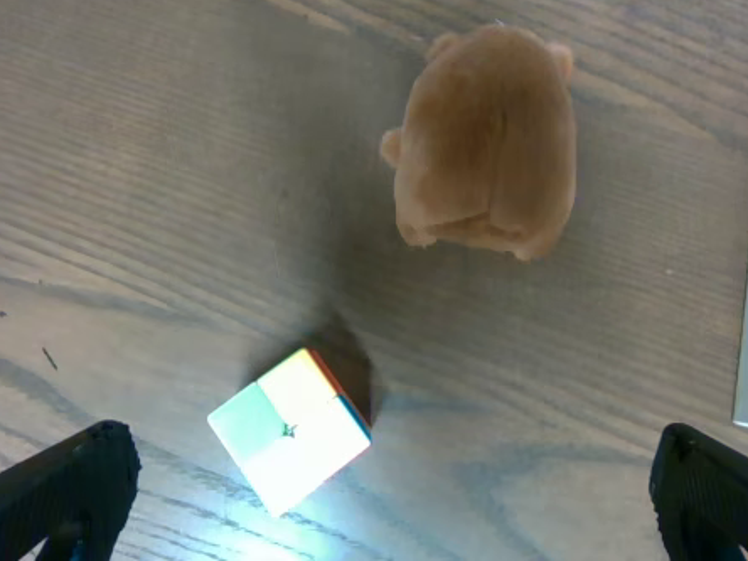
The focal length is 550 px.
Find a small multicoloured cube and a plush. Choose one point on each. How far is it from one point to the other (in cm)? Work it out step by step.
Small multicoloured cube: at (290, 427), depth ~ 22.4 cm
Plush: at (480, 147), depth ~ 22.7 cm
Offset in the image plane ~ 13.9 cm
Depth offset = 22.7 - 22.4 = 0.3 cm
Distance = sqrt(offset in the image plane**2 + depth offset**2) = sqrt(13.9**2 + 0.3**2) = 13.9 cm
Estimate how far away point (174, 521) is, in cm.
26.4
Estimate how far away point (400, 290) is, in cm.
28.9
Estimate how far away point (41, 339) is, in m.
0.278
